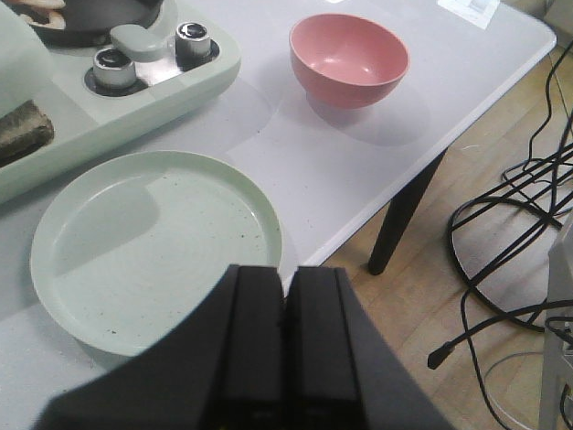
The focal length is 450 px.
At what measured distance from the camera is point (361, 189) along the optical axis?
0.443 metres

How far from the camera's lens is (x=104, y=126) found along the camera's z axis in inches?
14.23

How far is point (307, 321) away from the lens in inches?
3.49

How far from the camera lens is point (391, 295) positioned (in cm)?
131.1

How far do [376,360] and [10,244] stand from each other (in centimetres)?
35.2

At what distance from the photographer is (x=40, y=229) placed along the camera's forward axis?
0.336 metres

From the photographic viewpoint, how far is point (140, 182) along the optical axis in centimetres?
39.7

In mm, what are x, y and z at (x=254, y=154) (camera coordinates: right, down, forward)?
(-32, -61, 448)

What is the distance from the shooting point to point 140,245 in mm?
361

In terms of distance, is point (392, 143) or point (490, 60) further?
point (490, 60)

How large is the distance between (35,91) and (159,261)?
0.486ft

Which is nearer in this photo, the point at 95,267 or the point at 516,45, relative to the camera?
the point at 95,267

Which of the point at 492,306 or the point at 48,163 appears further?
the point at 492,306

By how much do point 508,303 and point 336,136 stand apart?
1126 millimetres

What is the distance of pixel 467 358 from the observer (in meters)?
1.235

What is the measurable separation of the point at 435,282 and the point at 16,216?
1218mm

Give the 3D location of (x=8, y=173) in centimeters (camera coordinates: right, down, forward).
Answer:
(-19.8, -3.0, 32.2)
